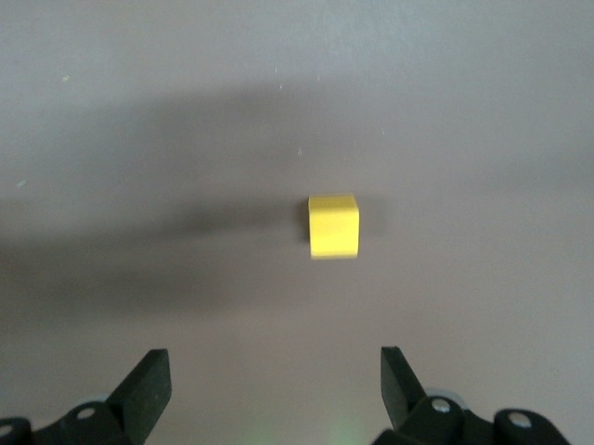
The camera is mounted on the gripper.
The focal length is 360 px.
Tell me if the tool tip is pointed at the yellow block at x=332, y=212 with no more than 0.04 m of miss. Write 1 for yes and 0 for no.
0
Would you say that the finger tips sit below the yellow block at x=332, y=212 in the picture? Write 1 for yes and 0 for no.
1
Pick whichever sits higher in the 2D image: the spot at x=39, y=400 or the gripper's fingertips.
the gripper's fingertips
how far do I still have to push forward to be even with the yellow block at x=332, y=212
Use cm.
approx. 20.9 cm
